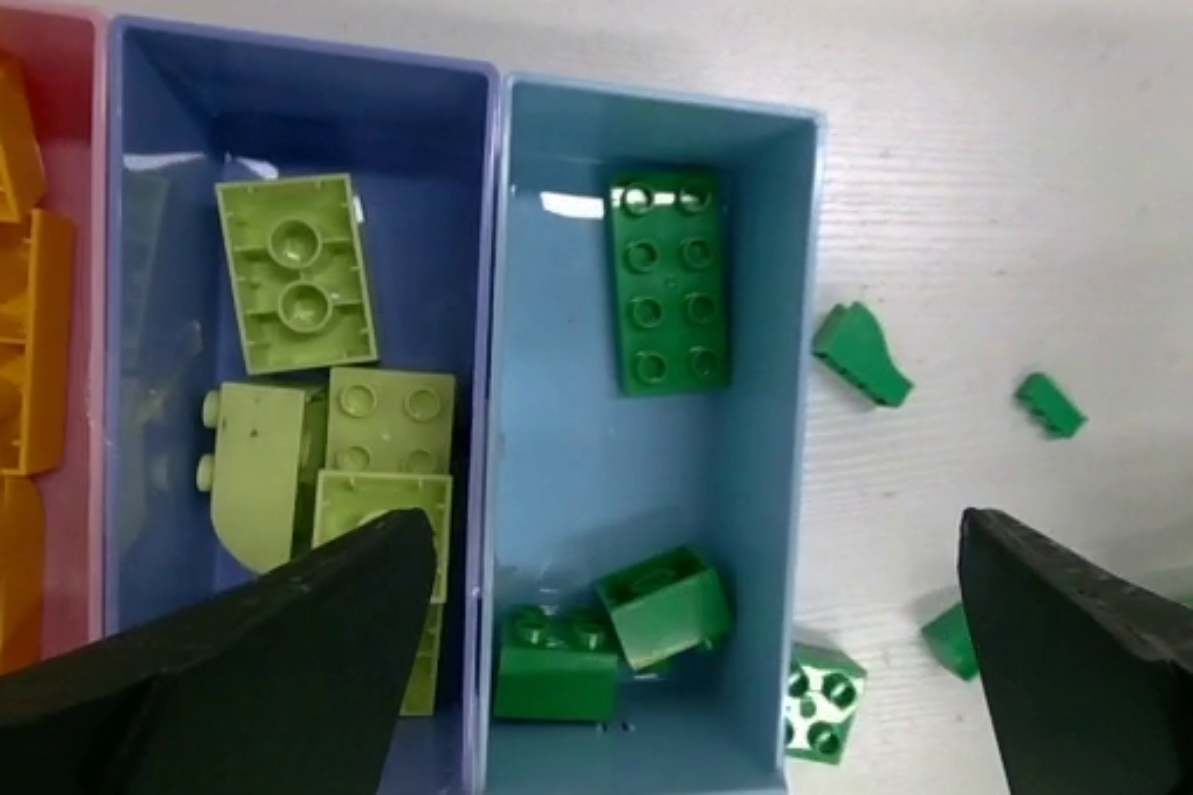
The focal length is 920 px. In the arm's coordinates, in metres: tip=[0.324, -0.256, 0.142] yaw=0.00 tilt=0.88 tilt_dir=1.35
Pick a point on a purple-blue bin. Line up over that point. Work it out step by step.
Purple-blue bin: pixel (211, 106)
Where the gripper would land: (595, 466)
Error right in the image ≈ -0.098 m
Error up in the image ≈ 0.094 m
Image right, in the arm's axes = (cos(yaw), sin(yaw)) = (cos(0.00), sin(0.00)) = (1.000, 0.000)
Image up, in the arm's axes = (-sin(yaw), cos(yaw)) = (0.000, 1.000)
Move = error right × image right + error up × image up = -0.098 × (1.000, 0.000) + 0.094 × (0.000, 1.000) = (-0.098, 0.094) m
Goal = tip + move = (0.324, -0.256) + (-0.098, 0.094) = (0.226, -0.162) m
Length of the move = √((-0.098)² + 0.094²) = 0.136 m
Lined up before the move (within 0.02 m)? 0.136 ≥ 0.02, so no
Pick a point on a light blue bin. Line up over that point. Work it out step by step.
Light blue bin: pixel (607, 480)
Where the gripper would land: (595, 466)
Error right in the image ≈ 0.003 m
Error up in the image ≈ -0.005 m
Image right, in the arm's axes = (cos(yaw), sin(yaw)) = (cos(0.00), sin(0.00)) = (1.000, 0.000)
Image up, in the arm's axes = (-sin(yaw), cos(yaw)) = (0.000, 1.000)
Move = error right × image right + error up × image up = 0.003 × (1.000, 0.000) + (-0.005) × (0.000, 1.000) = (0.003, -0.005) m
Goal = tip + move = (0.324, -0.256) + (0.003, -0.005) = (0.327, -0.261) m
Length of the move = √(0.003² + (-0.005)²) = 0.006 m
Lined up before the move (within 0.02 m)? 0.006 < 0.02, so yes
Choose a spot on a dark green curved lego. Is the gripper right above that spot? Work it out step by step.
Dark green curved lego: pixel (850, 344)
Where the gripper would land: (595, 466)
Error right in the image ≈ 0.076 m
Error up in the image ≈ 0.036 m
Image right, in the arm's axes = (cos(yaw), sin(yaw)) = (cos(0.00), sin(0.00)) = (1.000, 0.000)
Image up, in the arm's axes = (-sin(yaw), cos(yaw)) = (0.000, 1.000)
Move = error right × image right + error up × image up = 0.076 × (1.000, 0.000) + 0.036 × (0.000, 1.000) = (0.076, 0.036) m
Goal = tip + move = (0.324, -0.256) + (0.076, 0.036) = (0.400, -0.220) m
Length of the move = √(0.076² + 0.036²) = 0.084 m
Lined up (within 0.02 m)? 0.084 ≥ 0.02, so no
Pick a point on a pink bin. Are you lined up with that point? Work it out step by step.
Pink bin: pixel (54, 40)
Where the gripper would land: (595, 466)
Error right in the image ≈ -0.116 m
Error up in the image ≈ 0.095 m
Image right, in the arm's axes = (cos(yaw), sin(yaw)) = (cos(0.00), sin(0.00)) = (1.000, 0.000)
Image up, in the arm's axes = (-sin(yaw), cos(yaw)) = (0.000, 1.000)
Move = error right × image right + error up × image up = -0.116 × (1.000, 0.000) + 0.095 × (0.000, 1.000) = (-0.116, 0.095) m
Goal = tip + move = (0.324, -0.256) + (-0.116, 0.095) = (0.208, -0.161) m
Length of the move = √((-0.116)² + 0.095²) = 0.150 m
Lined up (within 0.02 m)? 0.150 ≥ 0.02, so no
